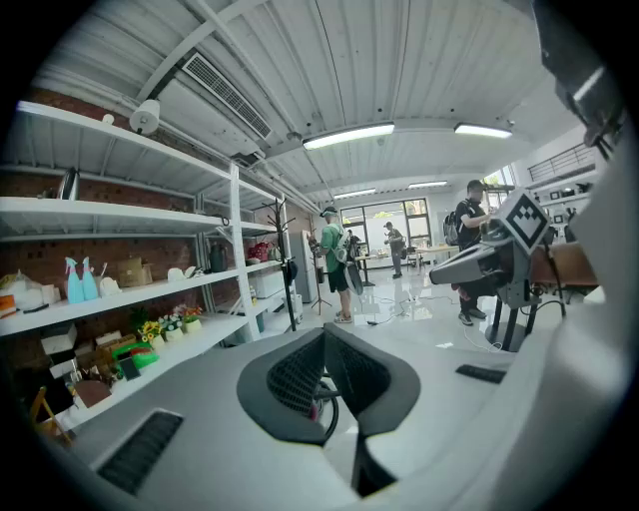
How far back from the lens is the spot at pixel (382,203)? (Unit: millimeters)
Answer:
4788 mm
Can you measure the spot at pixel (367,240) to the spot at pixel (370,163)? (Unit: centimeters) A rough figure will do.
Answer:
251 cm
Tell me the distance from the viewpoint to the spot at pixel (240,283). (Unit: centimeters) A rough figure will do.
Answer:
116 cm
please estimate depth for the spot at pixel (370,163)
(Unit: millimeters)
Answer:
3071 mm
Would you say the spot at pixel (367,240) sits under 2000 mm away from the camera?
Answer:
No
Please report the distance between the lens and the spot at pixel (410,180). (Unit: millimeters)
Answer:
3999 mm
